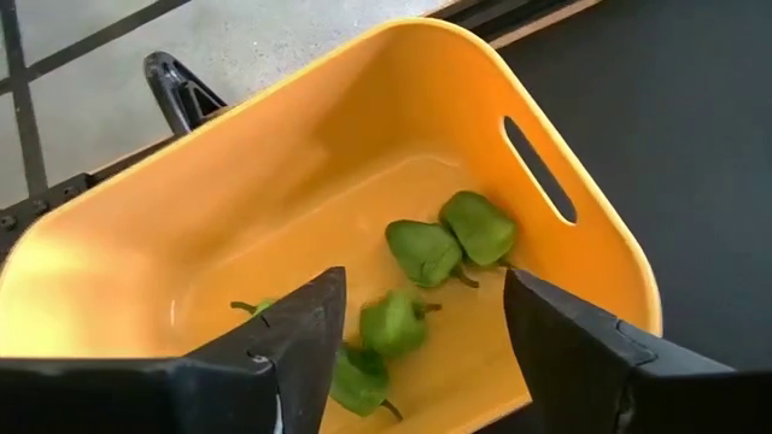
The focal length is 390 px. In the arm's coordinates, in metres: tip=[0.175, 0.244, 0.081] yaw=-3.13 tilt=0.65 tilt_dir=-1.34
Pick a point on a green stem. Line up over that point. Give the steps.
Green stem: at (473, 283)
Going straight down, the gripper lands at: (440, 308)
Error right in the image: about 0.016 m
Error up in the image: about 0.012 m
Image right, in the arm's axes = (cos(yaw), sin(yaw)) = (cos(-3.13), sin(-3.13)) = (-1.000, -0.012)
Image up, in the arm's axes = (-sin(yaw), cos(yaw)) = (0.012, -1.000)
Move = error right * image right + error up * image up = 0.016 * (-1.000, -0.012) + 0.012 * (0.012, -1.000) = (-0.016, -0.012) m
Target = tip + move = (0.175, 0.244) + (-0.016, -0.012) = (0.159, 0.232) m
Distance to move = sqrt((-0.016)^2 + (-0.012)^2) = 0.02000 m
Lined up to begin with (within 0.02 m)? 0.02000 >= 0.02, so no
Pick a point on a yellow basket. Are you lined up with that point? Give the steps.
Yellow basket: at (261, 204)
Going straight down, the gripper lands at: (440, 308)
Error right in the image: about -0.089 m
Error up in the image: about 0.053 m
Image right, in the arm's axes = (cos(yaw), sin(yaw)) = (cos(-3.13), sin(-3.13)) = (-1.000, -0.012)
Image up, in the arm's axes = (-sin(yaw), cos(yaw)) = (0.012, -1.000)
Move = error right * image right + error up * image up = -0.089 * (-1.000, -0.012) + 0.053 * (0.012, -1.000) = (0.090, -0.052) m
Target = tip + move = (0.175, 0.244) + (0.090, -0.052) = (0.265, 0.192) m
Distance to move = sqrt(0.090^2 + (-0.052)^2) = 0.104 m
Lined up (within 0.02 m)? 0.104 >= 0.02, so no
